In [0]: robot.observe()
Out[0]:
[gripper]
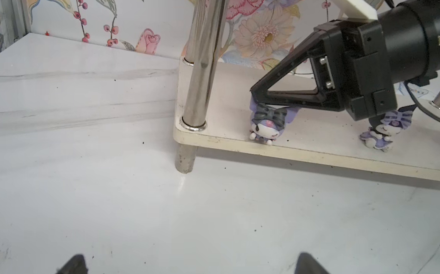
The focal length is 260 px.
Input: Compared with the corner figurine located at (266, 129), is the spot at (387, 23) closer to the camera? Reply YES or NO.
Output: YES
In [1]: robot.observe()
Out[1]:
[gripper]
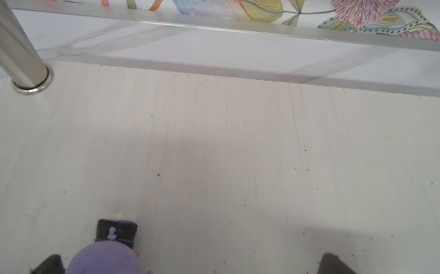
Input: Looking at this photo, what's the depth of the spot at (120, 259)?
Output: 4.8 inches
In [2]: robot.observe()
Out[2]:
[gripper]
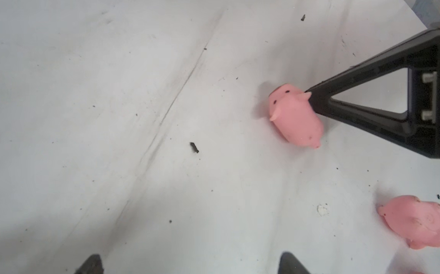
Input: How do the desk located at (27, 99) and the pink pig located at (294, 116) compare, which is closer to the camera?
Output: the desk
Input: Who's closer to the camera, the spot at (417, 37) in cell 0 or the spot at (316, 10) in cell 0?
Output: the spot at (417, 37) in cell 0
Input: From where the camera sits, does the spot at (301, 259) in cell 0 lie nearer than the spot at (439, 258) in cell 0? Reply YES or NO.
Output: YES
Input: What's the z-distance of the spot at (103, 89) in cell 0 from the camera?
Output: 16.1 inches
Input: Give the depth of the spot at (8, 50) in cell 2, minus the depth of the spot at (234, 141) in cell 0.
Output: -6.0 inches
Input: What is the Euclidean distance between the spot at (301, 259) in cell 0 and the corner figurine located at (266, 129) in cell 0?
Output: 7.5 inches
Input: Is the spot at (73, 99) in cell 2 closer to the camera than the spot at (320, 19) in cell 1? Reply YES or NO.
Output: YES
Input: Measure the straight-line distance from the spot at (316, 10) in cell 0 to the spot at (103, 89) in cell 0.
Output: 19.3 inches
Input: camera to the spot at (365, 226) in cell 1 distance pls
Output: 7.3 inches
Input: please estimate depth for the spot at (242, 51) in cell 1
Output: 13.0 inches
